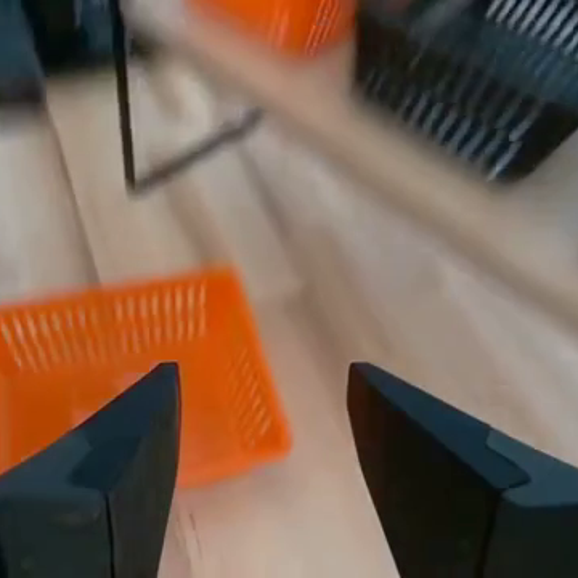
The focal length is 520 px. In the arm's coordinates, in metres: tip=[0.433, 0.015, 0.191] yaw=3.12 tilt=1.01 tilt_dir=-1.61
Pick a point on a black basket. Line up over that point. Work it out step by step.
Black basket: at (495, 74)
Spot straight below the gripper: (231, 560)
Gap right in the image ≈ 0.089 m
Gap up in the image ≈ 0.127 m
Image right, in the arm's axes = (cos(yaw), sin(yaw)) = (cos(3.12), sin(3.12)) = (-1.000, 0.022)
Image up, in the arm's axes = (-sin(yaw), cos(yaw)) = (-0.022, -1.000)
Move = gap right · image right + gap up · image up = 0.089 · (-1.000, 0.022) + 0.127 · (-0.022, -1.000) = (-0.092, -0.125) m
New position = tip + move = (0.433, 0.015) + (-0.092, -0.125) = (0.341, -0.110) m
Distance to move = √((-0.092)² + (-0.125)²) = 0.155 m
Lined up to begin with (within 0.02 m)? 0.155 ≥ 0.02, so no
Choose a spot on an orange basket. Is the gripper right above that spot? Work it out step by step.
Orange basket: at (53, 354)
Spot straight below the gripper: (231, 560)
Gap right in the image ≈ -0.105 m
Gap up in the image ≈ 0.105 m
Image right, in the arm's axes = (cos(yaw), sin(yaw)) = (cos(3.12), sin(3.12)) = (-1.000, 0.022)
Image up, in the arm's axes = (-sin(yaw), cos(yaw)) = (-0.022, -1.000)
Move = gap right · image right + gap up · image up = -0.105 · (-1.000, 0.022) + 0.105 · (-0.022, -1.000) = (0.103, -0.107) m
New position = tip + move = (0.433, 0.015) + (0.103, -0.107) = (0.536, -0.092) m
Distance to move = √(0.103² + (-0.107)²) = 0.149 m
Lined up (within 0.02 m)? 0.149 ≥ 0.02, so no
